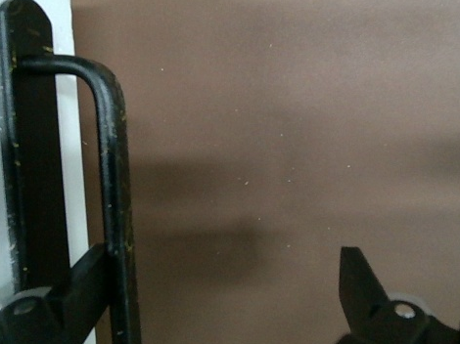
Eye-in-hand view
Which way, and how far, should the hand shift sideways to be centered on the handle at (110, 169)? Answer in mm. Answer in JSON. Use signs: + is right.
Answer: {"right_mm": -40}
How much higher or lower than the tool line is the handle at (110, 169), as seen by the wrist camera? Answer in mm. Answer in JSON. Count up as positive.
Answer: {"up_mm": 49}
